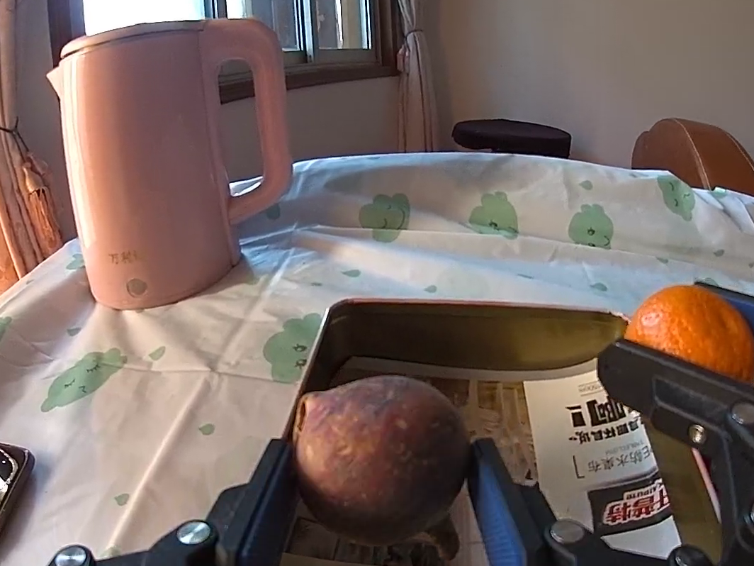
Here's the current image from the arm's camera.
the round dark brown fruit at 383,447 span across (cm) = 4.4
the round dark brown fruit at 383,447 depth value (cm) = 9.8
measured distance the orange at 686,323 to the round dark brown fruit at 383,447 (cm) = 8.6
